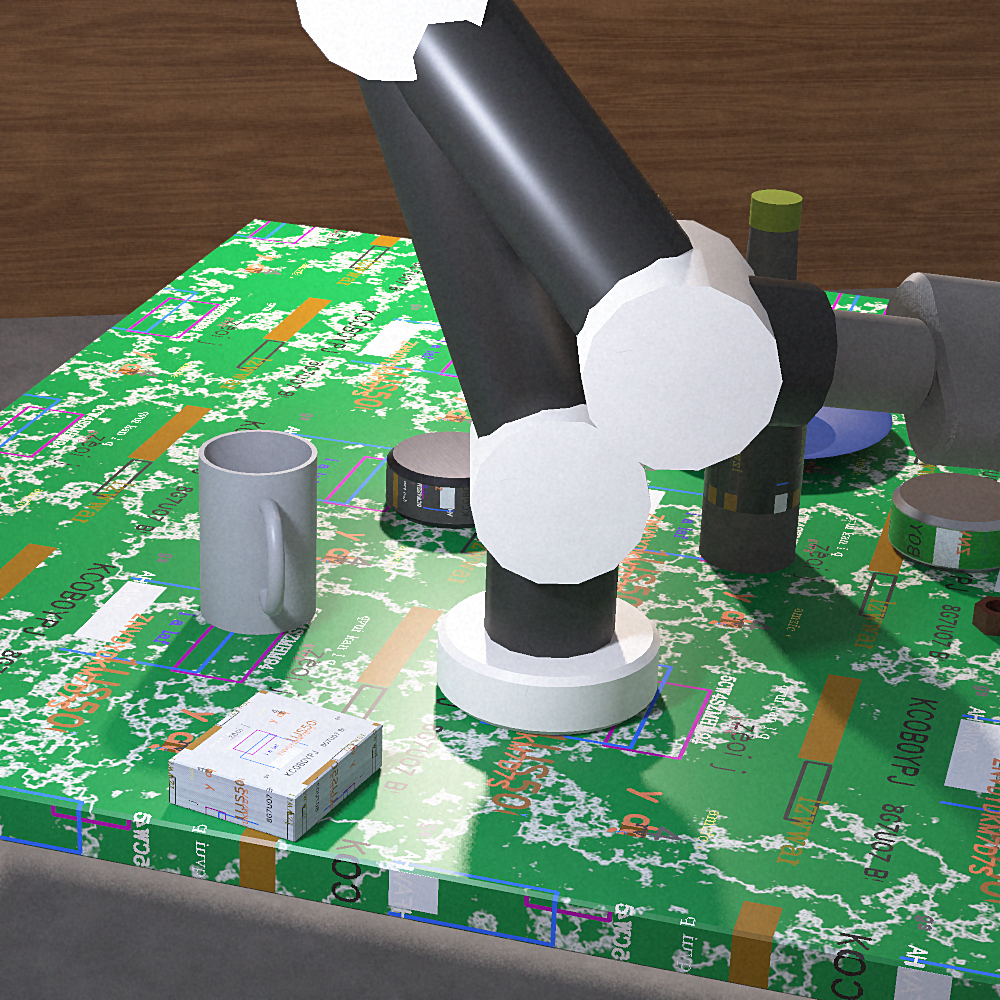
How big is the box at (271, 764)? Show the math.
Actual size ≈ 8.5 cm
Edges: (194, 742), (355, 788)
Size in the image = √((355 - 194)² + (788 - 742)²) = 167 px
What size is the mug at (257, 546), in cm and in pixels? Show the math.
Actual size ≈ 12.0 cm
Edges: (257, 430), (257, 634)
Size in the image = 634 - 430 = 204 px
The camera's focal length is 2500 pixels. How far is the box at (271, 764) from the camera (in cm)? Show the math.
Distance = focal length · actual size / size in the image = 2500 · 8.5 / 167 = 127.2 cm
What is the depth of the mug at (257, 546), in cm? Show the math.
Distance = focal length · actual size / size in the image = 2500 · 12.0 / 204 = 147.1 cm
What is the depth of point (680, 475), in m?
1.672
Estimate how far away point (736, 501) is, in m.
1.518
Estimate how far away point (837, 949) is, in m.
1.163
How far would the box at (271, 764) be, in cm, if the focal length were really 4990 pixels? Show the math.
Distance = focal length · actual size / size in the image = 4990 · 8.5 / 167 = 254.0 cm
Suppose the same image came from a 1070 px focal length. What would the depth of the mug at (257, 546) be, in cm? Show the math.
Distance = focal length · actual size / size in the image = 1070 · 12.0 / 204 = 62.9 cm
